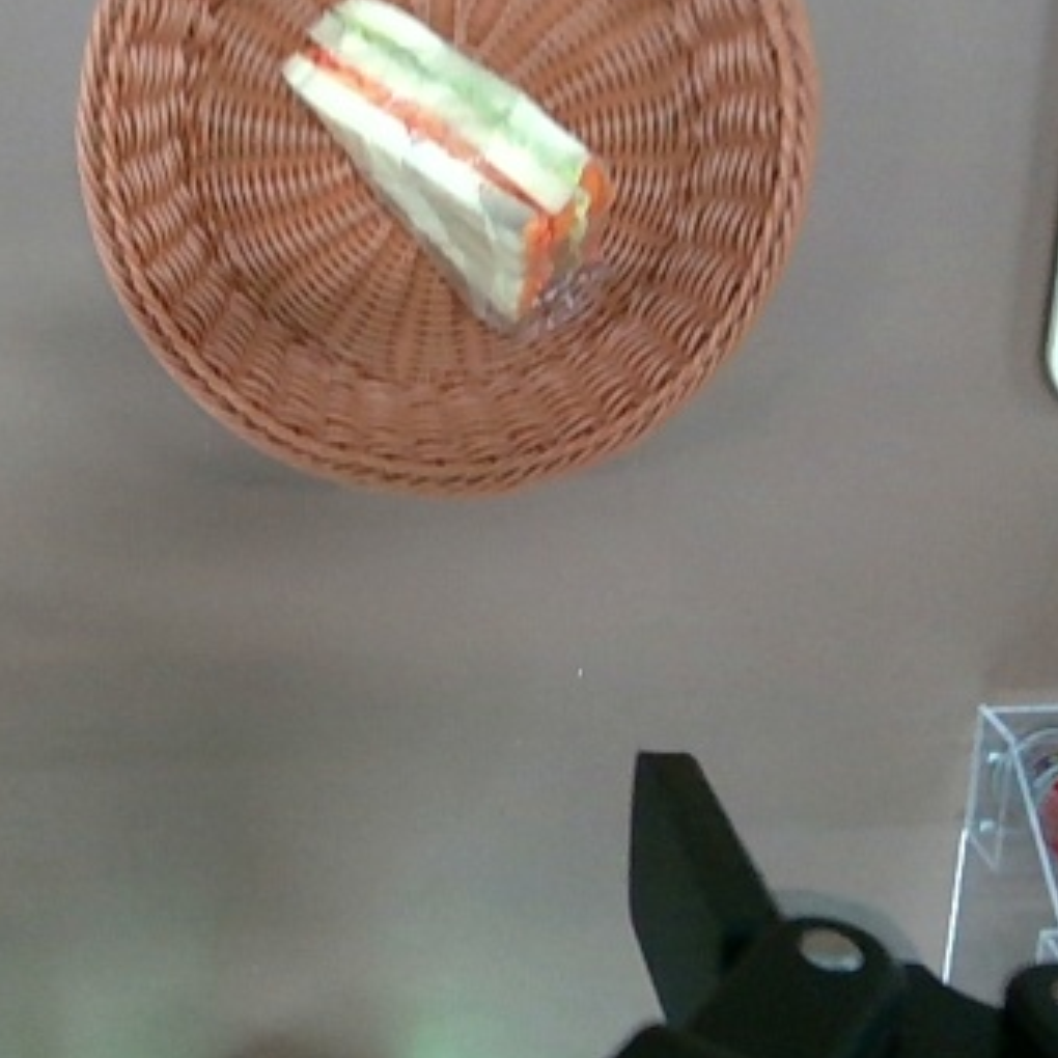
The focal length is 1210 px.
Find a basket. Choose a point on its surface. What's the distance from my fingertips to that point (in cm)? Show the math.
Where the fingertips would meet: at (286, 770), depth: about 16.3 cm
Basket: at (188, 287), depth: about 51.7 cm
Forward = object depth - fingertip depth = 51.7 - 16.3 = 35.4 cm
Right of the fingertips: about -6.8 cm
Down from the fingertips: about -9.3 cm
Distance = sqrt(forward^2 + right^2 + down^2) = sqrt(35.4^2 + (-6.8)^2 + (-9.3)^2) = 37.2 cm
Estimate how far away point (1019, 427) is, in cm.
56.8
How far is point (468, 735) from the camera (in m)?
0.616
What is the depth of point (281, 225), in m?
0.529
